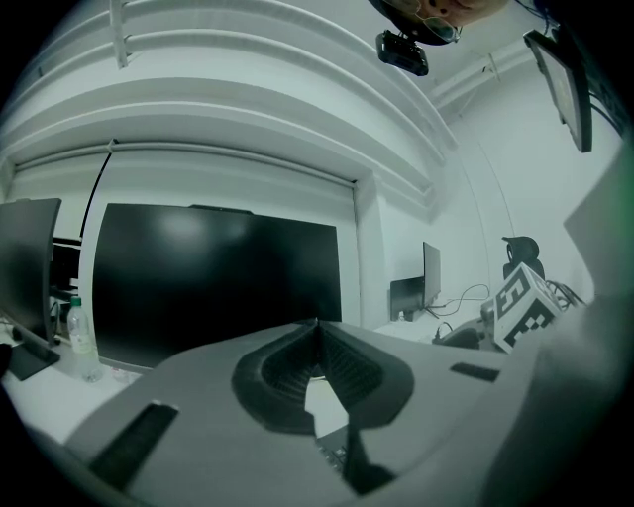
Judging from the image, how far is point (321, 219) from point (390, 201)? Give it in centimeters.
58.2cm
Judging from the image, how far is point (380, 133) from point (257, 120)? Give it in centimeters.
95.6cm
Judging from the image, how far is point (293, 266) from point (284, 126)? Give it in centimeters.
82.3cm
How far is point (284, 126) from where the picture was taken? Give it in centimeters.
67.6cm
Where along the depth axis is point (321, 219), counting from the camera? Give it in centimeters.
95.6cm
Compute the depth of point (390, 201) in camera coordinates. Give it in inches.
41.8in
